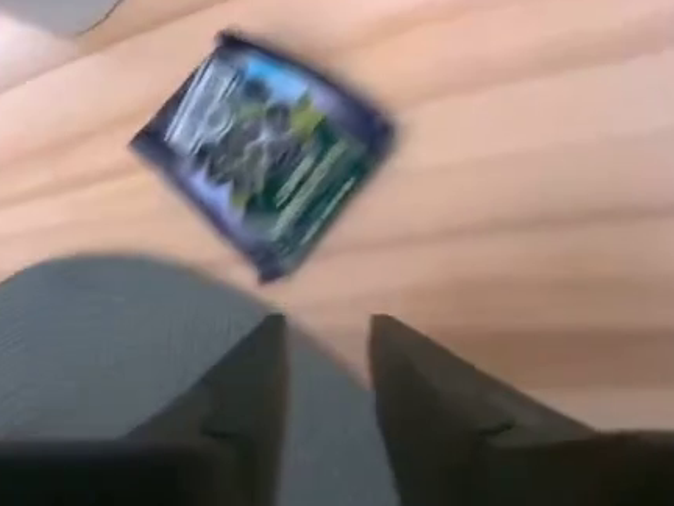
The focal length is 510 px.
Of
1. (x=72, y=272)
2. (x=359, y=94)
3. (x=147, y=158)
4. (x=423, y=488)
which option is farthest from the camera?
(x=72, y=272)

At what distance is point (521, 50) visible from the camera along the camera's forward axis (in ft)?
0.44

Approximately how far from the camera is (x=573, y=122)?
0.13 meters

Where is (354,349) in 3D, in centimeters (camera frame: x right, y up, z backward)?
(0.5, -2.9, -15.2)

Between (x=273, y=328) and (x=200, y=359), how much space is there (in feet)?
0.30

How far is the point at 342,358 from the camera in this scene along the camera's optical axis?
15.3 cm

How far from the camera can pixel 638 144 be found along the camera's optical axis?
0.12 meters

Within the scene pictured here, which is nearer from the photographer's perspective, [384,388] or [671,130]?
[384,388]

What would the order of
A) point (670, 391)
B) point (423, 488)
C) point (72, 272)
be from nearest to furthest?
point (423, 488) → point (670, 391) → point (72, 272)

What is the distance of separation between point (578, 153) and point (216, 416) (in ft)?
0.35

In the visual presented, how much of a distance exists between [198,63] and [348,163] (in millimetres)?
75

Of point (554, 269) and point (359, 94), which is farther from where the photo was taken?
point (359, 94)

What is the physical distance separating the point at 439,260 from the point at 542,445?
8.8 centimetres

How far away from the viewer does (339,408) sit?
15.2 centimetres

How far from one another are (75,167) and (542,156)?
182 mm

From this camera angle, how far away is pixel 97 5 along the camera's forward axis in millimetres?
192

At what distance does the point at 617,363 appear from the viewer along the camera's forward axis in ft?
0.41

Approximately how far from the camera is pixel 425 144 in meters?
0.14

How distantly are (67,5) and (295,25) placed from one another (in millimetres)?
99

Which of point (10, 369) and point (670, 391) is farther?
point (10, 369)

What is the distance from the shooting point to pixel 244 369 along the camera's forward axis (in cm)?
7.6

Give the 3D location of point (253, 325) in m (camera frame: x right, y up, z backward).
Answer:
(-0.028, -0.024, -0.165)

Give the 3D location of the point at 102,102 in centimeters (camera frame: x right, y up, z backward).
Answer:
(-9.8, 6.3, -20.1)
